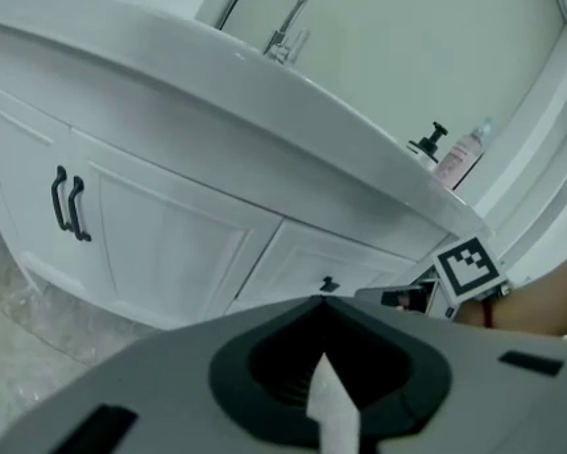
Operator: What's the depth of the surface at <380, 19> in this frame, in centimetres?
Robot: 46.5
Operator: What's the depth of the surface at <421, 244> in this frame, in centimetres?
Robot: 30.4
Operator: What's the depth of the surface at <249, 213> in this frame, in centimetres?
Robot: 24.9
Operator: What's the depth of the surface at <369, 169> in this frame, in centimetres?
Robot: 16.7
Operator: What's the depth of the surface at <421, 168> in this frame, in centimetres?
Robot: 16.5
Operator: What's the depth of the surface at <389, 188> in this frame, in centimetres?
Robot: 18.2
